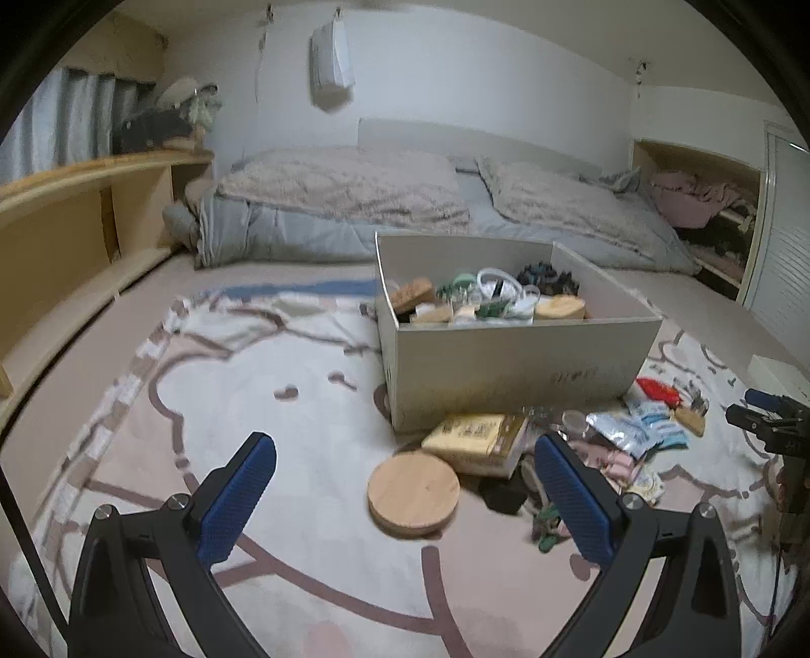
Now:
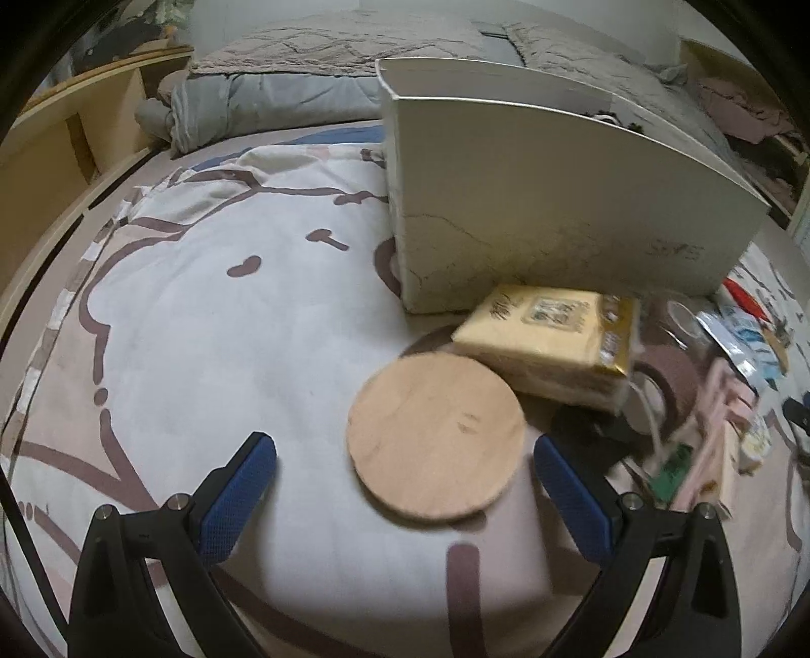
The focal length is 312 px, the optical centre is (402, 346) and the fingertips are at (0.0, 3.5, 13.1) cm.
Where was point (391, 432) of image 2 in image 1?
[390, 490]
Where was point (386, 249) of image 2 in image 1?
[380, 390]
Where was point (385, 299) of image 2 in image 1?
[382, 424]
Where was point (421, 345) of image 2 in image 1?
[405, 449]
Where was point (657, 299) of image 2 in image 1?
[555, 412]
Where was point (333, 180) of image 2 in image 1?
[341, 331]
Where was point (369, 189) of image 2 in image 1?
[368, 342]
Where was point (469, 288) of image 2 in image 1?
[432, 415]
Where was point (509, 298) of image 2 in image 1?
[453, 422]
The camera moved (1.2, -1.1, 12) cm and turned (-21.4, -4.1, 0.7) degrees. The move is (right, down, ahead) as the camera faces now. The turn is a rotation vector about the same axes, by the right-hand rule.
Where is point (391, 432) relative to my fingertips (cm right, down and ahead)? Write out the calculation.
In image 1: (390, 490)
Lens distortion: too large to triangulate
Depth ≈ 10.9 cm
Right of the camera = (x − centre x) × depth ÷ focal length = (391 − 402) × 10.9 ÷ 312 = -0.4 cm
Down from the camera = (y − centre y) × depth ÷ focal length = (432 − 346) × 10.9 ÷ 312 = 3.0 cm
From the fingertips = (right, down, depth) − fingertips = (-0.4, 3.0, 10.9) − (0.0, 3.5, 13.1) = (-0.4, -0.5, -2.2) cm
Between the fingers? yes
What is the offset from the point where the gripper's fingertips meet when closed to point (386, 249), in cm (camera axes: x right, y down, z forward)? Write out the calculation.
In image 1: (380, 390)
Lens distortion: too large to triangulate
Depth ≈ 20.0 cm
Right of the camera ≈ -1.1 cm
Down from the camera ≈ -6.4 cm
From the fingertips = (right, down, depth) − fingertips = (-1.1, -6.4, 20.0) − (0.0, 3.5, 13.1) = (-1.1, -9.9, 6.9) cm
Between the fingers? no
